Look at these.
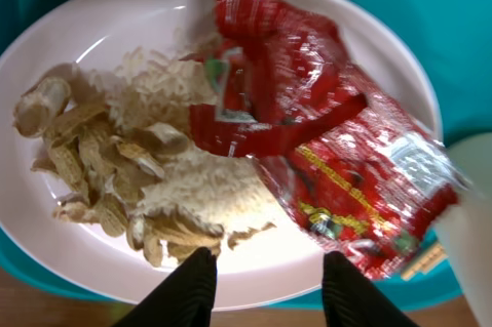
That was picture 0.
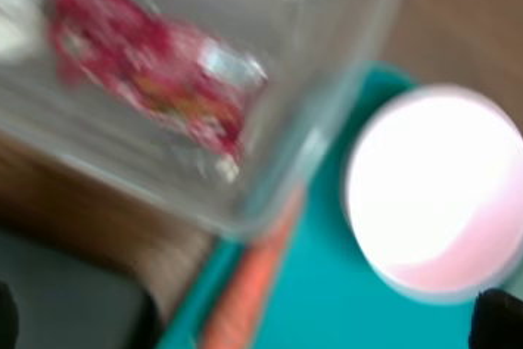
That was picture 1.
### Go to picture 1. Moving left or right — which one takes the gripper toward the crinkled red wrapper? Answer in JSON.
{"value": "left"}

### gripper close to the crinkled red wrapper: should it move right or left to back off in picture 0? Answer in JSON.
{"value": "left"}

